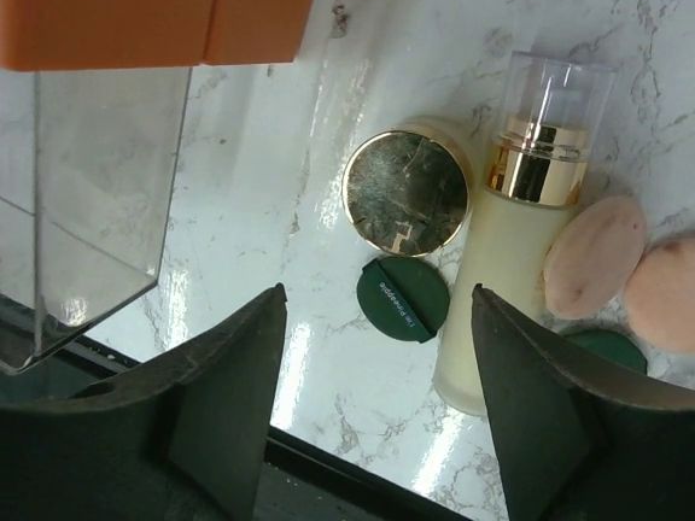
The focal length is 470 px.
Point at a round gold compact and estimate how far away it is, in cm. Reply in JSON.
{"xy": [408, 180], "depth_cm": 19.5}
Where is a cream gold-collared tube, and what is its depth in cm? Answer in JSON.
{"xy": [553, 101], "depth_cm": 18.7}
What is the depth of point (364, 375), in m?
0.297
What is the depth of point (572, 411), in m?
0.072
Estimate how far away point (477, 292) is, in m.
0.147
